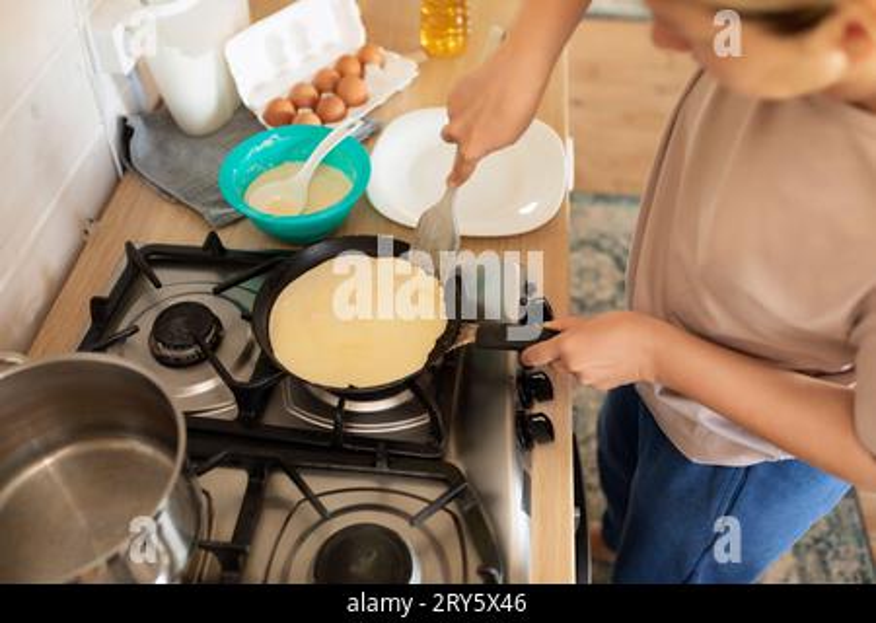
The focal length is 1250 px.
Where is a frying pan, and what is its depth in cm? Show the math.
Pixel: (374, 248)
Opposite edges: (265, 287), (557, 333)
Size in the image = √((557 - 265)² + (333 - 287)²) = 296 px
True size ≈ 34.4 cm
Depth = focal length · true size / size in the image = 1250 · 34.4 / 296 = 145.3 cm
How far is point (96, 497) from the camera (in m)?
1.323
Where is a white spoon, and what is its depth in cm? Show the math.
Pixel: (304, 174)
Opposite edges: (255, 207), (359, 119)
Size in the image = √((359 - 255)² + (207 - 119)²) = 136 px
True size ≈ 17.8 cm
Depth = focal length · true size / size in the image = 1250 · 17.8 / 136 = 163.6 cm
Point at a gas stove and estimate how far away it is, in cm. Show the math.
Pixel: (322, 440)
Opposite edges: (92, 312), (528, 549)
Size in the image = √((528 - 92)² + (549 - 312)²) = 496 px
True size ≈ 53.7 cm
Depth = focal length · true size / size in the image = 1250 · 53.7 / 496 = 135.3 cm
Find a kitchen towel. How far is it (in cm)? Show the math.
Pixel: (195, 158)
Opposite edges: (125, 164), (380, 129)
Size in the image = √((380 - 125)² + (164 - 129)²) = 257 px
True size ≈ 35.1 cm
Depth = focal length · true size / size in the image = 1250 · 35.1 / 257 = 170.7 cm
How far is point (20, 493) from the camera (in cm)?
132.0
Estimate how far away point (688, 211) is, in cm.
142.8
